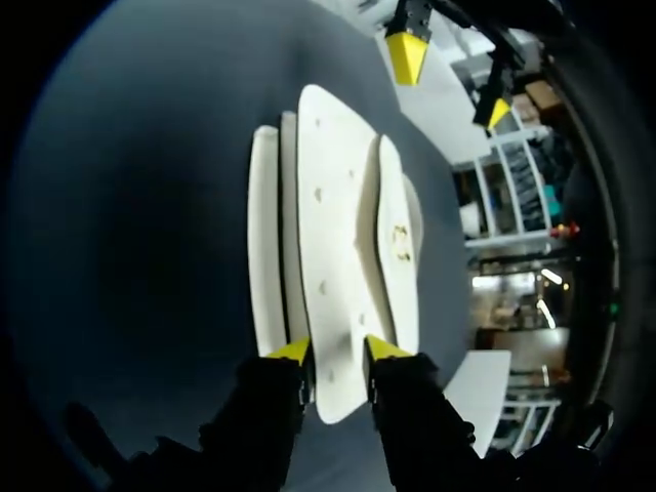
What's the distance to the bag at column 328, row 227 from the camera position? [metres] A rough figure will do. 0.11 m
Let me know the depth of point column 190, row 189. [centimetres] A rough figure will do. 11 cm
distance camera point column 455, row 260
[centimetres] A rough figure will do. 47 cm
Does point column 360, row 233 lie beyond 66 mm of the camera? yes
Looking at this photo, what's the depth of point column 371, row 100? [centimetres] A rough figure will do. 28 cm
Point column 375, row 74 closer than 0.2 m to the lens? no
